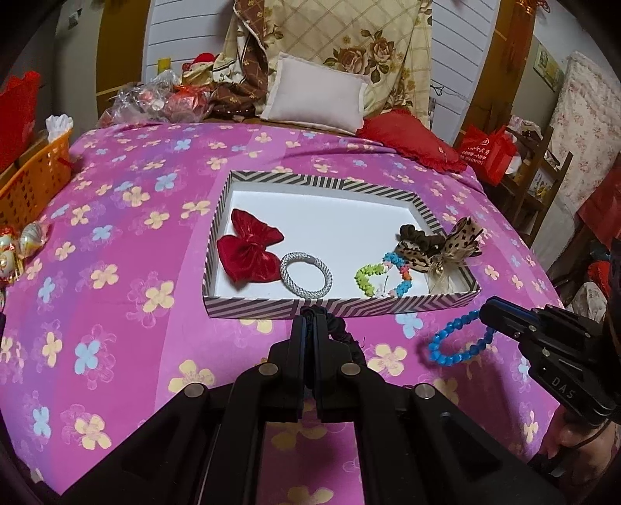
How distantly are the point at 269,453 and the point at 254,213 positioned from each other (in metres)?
0.28

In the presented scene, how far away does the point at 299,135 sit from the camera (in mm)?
574

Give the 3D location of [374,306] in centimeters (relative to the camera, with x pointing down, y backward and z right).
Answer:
(4.5, -22.5, 6.3)

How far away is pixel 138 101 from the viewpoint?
56.7 cm

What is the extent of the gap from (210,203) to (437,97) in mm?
1277

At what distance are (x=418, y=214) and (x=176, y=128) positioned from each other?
0.68m

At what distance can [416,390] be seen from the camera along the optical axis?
2.53 inches

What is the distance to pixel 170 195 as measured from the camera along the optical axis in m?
0.32

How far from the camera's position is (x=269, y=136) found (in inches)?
21.50

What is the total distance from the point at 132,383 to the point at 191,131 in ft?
2.05

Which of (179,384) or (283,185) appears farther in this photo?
(283,185)

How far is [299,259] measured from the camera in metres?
0.28

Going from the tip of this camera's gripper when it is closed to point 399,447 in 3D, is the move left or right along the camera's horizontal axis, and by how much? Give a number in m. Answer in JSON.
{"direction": "right", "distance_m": 0.022}

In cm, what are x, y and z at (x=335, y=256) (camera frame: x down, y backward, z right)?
(-0.6, -29.6, 3.1)

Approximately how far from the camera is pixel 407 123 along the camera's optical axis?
74.8 centimetres

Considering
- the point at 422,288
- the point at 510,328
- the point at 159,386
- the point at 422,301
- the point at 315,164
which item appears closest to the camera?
the point at 510,328

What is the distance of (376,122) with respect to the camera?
79.0 centimetres

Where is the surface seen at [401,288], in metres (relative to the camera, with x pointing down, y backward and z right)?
(0.033, -0.272, 0.109)

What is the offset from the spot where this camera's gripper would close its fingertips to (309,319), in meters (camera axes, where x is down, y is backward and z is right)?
(-0.004, 0.009, -0.001)

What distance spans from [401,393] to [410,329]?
0.640 feet

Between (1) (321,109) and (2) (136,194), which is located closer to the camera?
(2) (136,194)

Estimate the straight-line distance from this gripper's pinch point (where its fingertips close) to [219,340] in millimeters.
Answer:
110

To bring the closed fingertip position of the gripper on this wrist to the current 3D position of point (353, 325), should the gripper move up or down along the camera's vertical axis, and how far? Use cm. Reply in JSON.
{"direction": "down", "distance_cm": 3.1}

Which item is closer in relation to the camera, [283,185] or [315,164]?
[283,185]

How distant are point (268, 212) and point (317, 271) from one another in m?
0.12

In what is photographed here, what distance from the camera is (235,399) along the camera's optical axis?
0.06 m

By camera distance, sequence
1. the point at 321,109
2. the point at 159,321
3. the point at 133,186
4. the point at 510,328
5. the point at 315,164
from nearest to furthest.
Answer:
the point at 510,328 < the point at 159,321 < the point at 133,186 < the point at 315,164 < the point at 321,109
